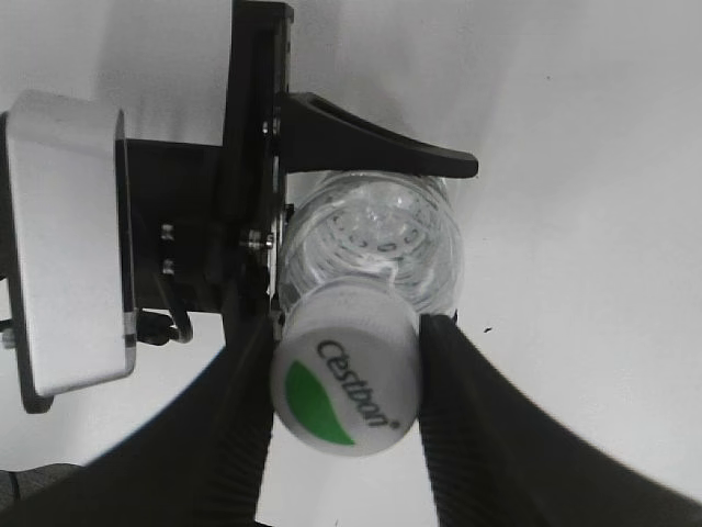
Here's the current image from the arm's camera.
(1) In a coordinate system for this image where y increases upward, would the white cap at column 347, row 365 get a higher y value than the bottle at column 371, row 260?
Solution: No.
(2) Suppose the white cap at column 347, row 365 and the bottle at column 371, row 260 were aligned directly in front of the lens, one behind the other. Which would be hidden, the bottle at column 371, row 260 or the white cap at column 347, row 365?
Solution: The bottle.
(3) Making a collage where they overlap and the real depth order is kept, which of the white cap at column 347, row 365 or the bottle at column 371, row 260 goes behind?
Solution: The bottle.
